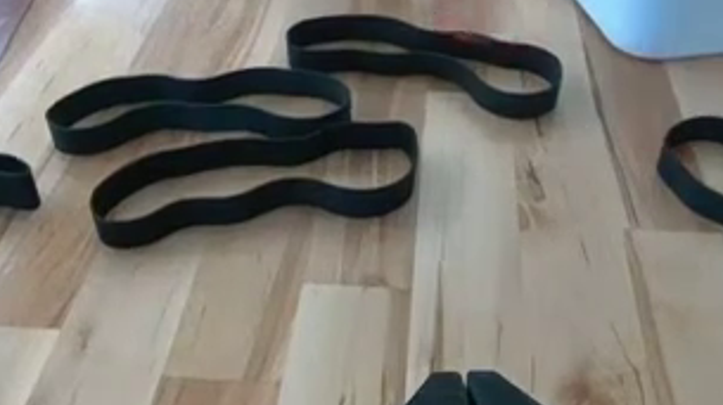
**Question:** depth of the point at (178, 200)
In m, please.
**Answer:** 0.329 m

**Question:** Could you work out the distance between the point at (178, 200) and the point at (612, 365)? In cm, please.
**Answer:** 18.8 cm

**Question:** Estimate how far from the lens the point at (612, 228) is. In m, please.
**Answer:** 0.328 m

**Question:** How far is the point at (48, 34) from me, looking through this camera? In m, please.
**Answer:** 0.465 m

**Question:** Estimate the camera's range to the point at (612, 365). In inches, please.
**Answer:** 10.7 in

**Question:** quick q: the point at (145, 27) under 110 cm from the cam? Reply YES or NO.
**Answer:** YES

